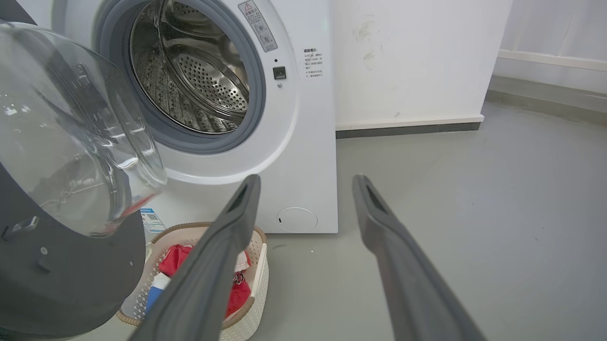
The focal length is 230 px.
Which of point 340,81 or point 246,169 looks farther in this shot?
point 340,81

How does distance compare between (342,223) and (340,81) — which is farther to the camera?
(340,81)

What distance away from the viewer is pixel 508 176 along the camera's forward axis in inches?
31.84

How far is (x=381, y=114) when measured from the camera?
1067 mm

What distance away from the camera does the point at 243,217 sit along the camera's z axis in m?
0.085

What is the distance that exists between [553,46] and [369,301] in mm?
1544

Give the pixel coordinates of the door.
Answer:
(71, 279)

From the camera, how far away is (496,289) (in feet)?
1.721

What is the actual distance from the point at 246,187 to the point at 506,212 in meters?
0.885

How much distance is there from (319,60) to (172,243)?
22.03 inches

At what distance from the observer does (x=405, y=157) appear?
973mm

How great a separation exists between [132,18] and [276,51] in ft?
0.953

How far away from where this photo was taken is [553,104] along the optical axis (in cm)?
110.3

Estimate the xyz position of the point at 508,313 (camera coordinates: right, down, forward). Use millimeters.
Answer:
(449, 317, 482)

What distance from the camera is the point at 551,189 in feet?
2.408

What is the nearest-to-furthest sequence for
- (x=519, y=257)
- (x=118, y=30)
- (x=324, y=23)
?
(x=324, y=23) < (x=118, y=30) < (x=519, y=257)

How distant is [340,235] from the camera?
27.54 inches

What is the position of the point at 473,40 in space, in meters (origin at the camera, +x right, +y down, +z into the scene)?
(0.660, -0.489, 0.871)
